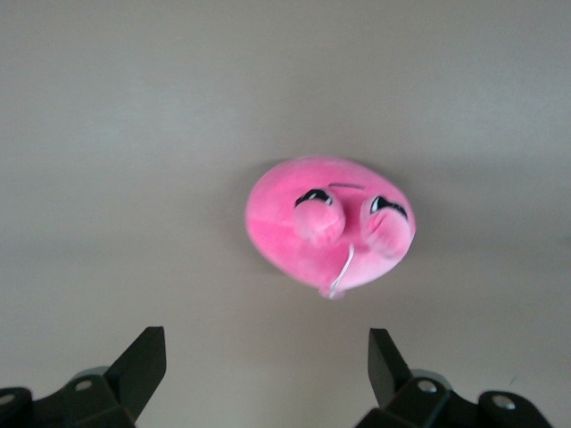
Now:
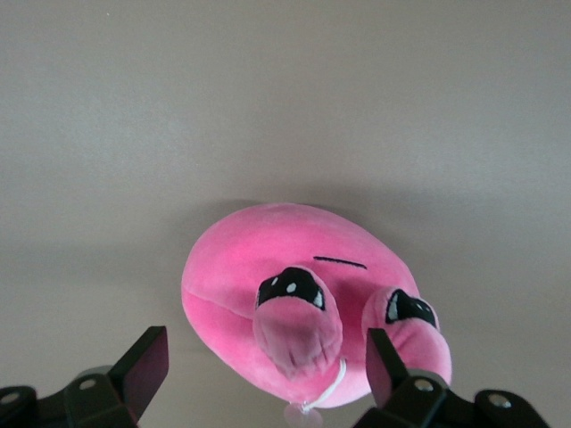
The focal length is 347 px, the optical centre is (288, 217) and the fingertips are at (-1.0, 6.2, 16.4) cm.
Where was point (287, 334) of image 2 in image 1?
[309, 218]
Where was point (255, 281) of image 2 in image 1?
[292, 201]
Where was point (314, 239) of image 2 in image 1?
[328, 173]
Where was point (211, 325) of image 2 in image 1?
[267, 236]
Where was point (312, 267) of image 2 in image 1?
[328, 190]
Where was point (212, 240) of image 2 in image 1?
[263, 183]
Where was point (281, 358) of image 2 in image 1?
[306, 231]
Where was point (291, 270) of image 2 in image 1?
[313, 190]
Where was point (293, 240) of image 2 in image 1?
[314, 175]
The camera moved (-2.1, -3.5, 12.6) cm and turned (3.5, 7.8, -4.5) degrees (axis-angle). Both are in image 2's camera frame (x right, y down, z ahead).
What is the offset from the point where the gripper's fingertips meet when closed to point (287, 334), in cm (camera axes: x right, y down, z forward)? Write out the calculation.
In image 1: (309, 218)
Lens distortion: small
With the camera's turn undone = (309, 218) rotated by (-3.5, -7.8, 4.5) degrees = (261, 239)
Disparity in y = 239 - 334 = -95 px
Pixels from centre = 239 - 217 = 22 px
Depth = (focal length * move down - pixels from centre * move ahead) / disparity = (347 * (-3.5) - 22 * 12.6) / (-95) = (-1214.5 - 277.2) / (-95) = -1491.7 / (-95) = 15.7 cm
Right of the camera = (x - centre x) * depth / focal length = (287 - 288) * 15.7 / 347 = 0.0 cm
Down from the camera = (y - centre y) * depth / focal length = (334 - 217) * 15.7 / 347 = 5.3 cm
From the fingertips = (right, down, depth) - fingertips = (0.0, 5.3, 15.7) - (-1.0, 6.2, 16.4) = (1.0, -0.9, -0.7) cm
Between the fingers? yes
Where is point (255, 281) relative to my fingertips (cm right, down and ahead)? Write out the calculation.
In image 1: (292, 201)
Lens distortion: small
With the camera's turn undone = (292, 201) rotated by (-3.5, -7.8, 4.5) degrees = (245, 221)
Disparity in y = 221 - 281 = -60 px
Pixels from centre = 221 - 217 = 4 px
Depth = (focal length * move down - pixels from centre * move ahead) / disparity = (347 * (-3.5) - 4 * 12.6) / (-60) = (-1214.5 - 50.4) / (-60) = -1264.9 / (-60) = 21.1 cm
Right of the camera = (x - centre x) * depth / focal length = (255 - 288) * 21.1 / 347 = -2.0 cm
Down from the camera = (y - centre y) * depth / focal length = (281 - 217) * 21.1 / 347 = 3.9 cm
From the fingertips = (right, down, depth) - fingertips = (-2.0, 3.9, 21.1) - (-1.0, 6.2, 16.4) = (-1.0, -2.3, 4.7) cm
Between the fingers? no
